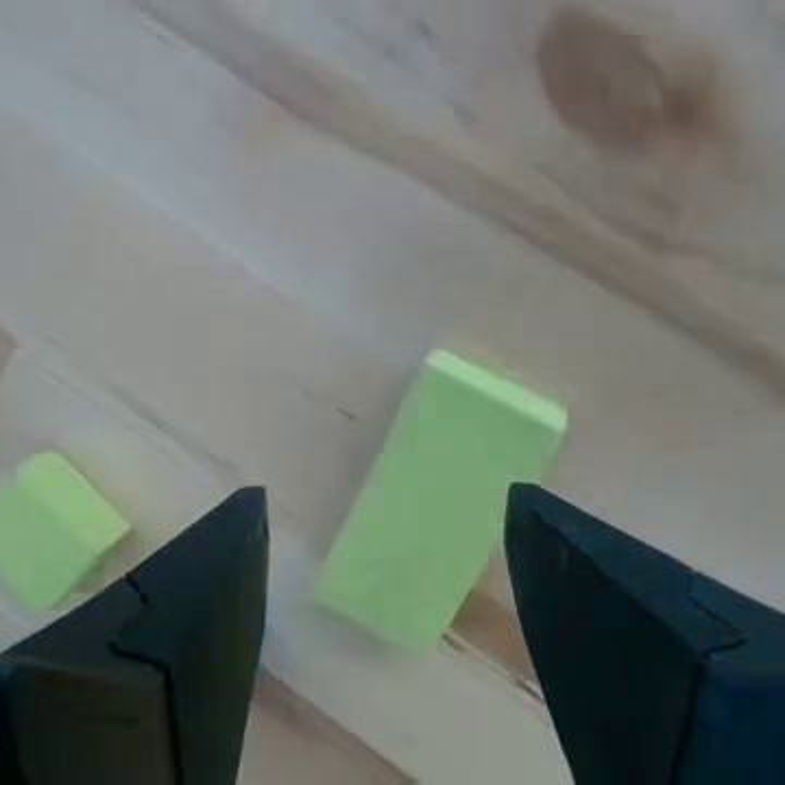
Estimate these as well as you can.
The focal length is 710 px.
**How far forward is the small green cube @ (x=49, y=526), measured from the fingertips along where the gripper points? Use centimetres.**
6.5 cm.

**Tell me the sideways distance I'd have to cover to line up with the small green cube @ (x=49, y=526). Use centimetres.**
8.4 cm left.

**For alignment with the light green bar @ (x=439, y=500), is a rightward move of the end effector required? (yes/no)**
Yes.

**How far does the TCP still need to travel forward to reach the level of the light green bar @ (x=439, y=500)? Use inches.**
1.6 in.

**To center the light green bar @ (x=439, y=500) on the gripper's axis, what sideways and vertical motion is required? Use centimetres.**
1.3 cm right, 2.0 cm down.

